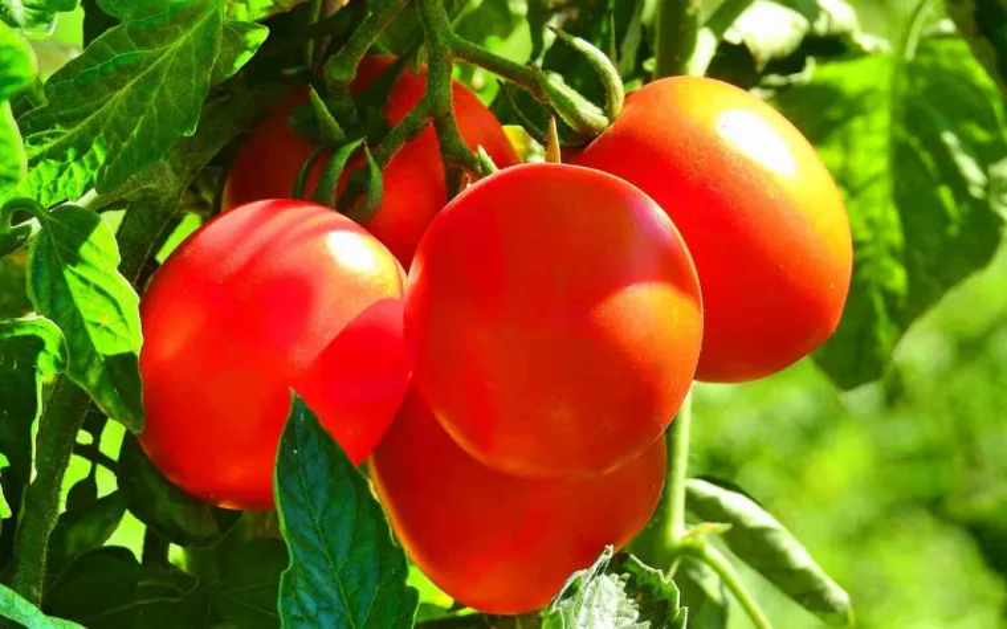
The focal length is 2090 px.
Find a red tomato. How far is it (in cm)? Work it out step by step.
Position in the image: (554, 321)
Edge pixels: (538, 164), (567, 477)
Span in pixels = √((567 - 538)² + (477 - 164)²) = 314 px
Actual span ≈ 6.3 cm
Distance = focal length × actual span / span in pixels = 2090 × 6.3 / 314 = 41.9 cm
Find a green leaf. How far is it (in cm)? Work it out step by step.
Position in the image: (89, 309)
Edge pixels: (57, 208), (134, 431)
Span in pixels = √((134 - 57)² + (431 - 208)²) = 236 px
Actual span ≈ 4.6 cm
Distance = focal length × actual span / span in pixels = 2090 × 4.6 / 236 = 40.7 cm
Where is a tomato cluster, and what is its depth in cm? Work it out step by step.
Position in the image: (496, 323)
Edge pixels: (151, 408), (846, 239)
Span in pixels = √((846 - 151)² + (408 - 239)²) = 715 px
Actual span ≈ 14.9 cm
Distance = focal length × actual span / span in pixels = 2090 × 14.9 / 715 = 43.6 cm
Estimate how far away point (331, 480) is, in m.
0.389
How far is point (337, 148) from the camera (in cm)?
47.6
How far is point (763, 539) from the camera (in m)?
0.579
